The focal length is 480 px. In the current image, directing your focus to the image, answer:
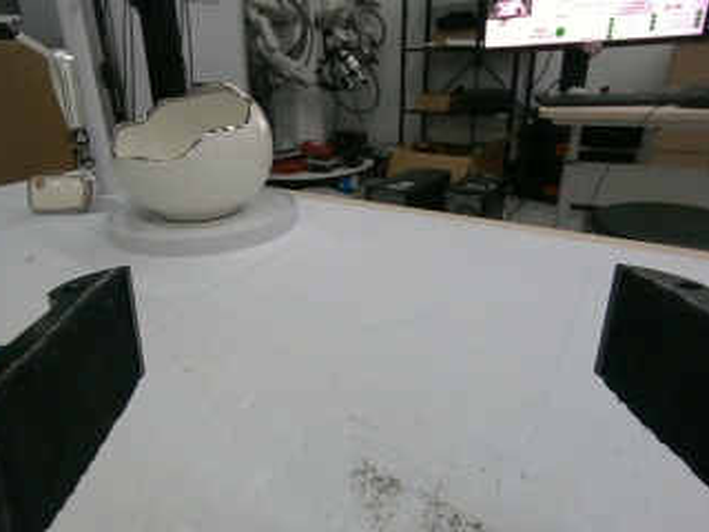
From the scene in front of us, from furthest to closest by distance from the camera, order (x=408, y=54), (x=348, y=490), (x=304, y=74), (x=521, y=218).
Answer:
(x=408, y=54)
(x=304, y=74)
(x=521, y=218)
(x=348, y=490)

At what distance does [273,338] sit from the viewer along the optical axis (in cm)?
25.1

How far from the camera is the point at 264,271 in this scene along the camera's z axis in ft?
1.09

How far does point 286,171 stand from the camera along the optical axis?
10.146 ft

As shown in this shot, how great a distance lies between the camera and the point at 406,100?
10.921 feet

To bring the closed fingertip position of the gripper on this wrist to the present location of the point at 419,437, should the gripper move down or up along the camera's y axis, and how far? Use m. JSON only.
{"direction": "down", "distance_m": 0.059}

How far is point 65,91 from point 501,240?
434mm

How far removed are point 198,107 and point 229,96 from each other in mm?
41

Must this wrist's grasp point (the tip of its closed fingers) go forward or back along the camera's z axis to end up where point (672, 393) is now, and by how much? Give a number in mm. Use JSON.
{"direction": "back", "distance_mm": 36}

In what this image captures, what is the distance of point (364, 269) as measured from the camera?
1.092 ft

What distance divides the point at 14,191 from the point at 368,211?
1.468 feet

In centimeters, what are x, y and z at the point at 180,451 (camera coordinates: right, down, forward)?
(-6.6, 7.0, 17.7)

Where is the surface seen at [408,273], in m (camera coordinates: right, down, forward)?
(0.036, 0.005, 0.327)

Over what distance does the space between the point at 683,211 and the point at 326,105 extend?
2833 mm

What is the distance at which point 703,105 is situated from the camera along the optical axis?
3.988 ft

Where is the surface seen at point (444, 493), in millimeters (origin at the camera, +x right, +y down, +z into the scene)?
(30, 76, 162)

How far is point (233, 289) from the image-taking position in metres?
0.30

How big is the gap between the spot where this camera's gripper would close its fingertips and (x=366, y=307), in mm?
171

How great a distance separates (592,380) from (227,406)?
0.524 ft

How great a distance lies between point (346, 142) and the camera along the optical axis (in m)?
3.38

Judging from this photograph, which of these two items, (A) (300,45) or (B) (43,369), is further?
(A) (300,45)

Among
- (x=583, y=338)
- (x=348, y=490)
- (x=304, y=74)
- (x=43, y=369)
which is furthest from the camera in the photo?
(x=304, y=74)

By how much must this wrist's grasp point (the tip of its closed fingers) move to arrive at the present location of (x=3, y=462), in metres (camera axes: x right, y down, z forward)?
(-0.041, 0.017, -0.059)

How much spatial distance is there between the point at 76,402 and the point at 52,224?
44.7 cm

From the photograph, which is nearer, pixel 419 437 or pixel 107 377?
pixel 107 377

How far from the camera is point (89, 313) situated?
0.244 feet

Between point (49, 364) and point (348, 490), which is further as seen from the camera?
point (348, 490)
